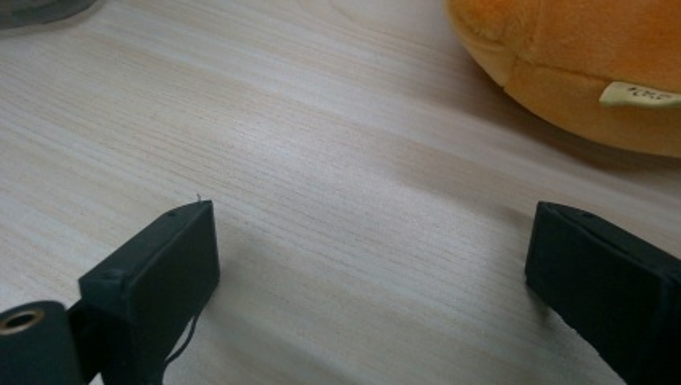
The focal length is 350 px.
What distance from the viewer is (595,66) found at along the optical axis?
82mm

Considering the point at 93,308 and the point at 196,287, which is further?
the point at 196,287

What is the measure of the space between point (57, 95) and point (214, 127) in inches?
2.57

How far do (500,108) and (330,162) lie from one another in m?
0.07

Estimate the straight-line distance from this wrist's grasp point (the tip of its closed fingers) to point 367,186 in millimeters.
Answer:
9

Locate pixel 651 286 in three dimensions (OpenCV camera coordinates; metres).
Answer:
(0.051, 0.015, 0.056)

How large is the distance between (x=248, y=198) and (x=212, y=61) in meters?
0.07

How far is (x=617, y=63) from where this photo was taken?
0.258 feet

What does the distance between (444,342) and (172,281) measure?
0.228ft

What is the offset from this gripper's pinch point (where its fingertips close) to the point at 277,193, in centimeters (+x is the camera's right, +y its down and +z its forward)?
(-2.9, -0.6, 0.1)

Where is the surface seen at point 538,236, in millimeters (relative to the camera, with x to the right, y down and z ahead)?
(48, 11, 83)

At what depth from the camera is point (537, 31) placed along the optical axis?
8.3cm

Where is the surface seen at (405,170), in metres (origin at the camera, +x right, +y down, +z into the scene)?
(0.022, -0.007, 0.118)

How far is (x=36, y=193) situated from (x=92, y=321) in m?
0.09

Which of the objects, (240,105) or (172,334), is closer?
(172,334)

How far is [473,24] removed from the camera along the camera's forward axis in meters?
0.09

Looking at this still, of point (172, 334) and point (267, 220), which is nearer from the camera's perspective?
point (172, 334)

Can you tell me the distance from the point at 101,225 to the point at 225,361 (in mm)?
59

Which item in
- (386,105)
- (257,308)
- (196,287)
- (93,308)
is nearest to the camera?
(93,308)

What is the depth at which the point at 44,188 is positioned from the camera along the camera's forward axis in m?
0.12

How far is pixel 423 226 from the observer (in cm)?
10.8

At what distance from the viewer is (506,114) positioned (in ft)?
0.42

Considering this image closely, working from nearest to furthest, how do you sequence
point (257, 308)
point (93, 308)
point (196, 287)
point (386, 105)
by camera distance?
1. point (93, 308)
2. point (196, 287)
3. point (257, 308)
4. point (386, 105)

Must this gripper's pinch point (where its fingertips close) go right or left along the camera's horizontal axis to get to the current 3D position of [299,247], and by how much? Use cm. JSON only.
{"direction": "left", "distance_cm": 2.1}

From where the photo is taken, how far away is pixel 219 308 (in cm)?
9.7

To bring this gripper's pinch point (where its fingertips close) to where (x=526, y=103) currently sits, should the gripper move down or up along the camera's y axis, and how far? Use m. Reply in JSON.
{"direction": "up", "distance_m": 0.034}

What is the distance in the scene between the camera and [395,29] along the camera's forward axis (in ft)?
0.49
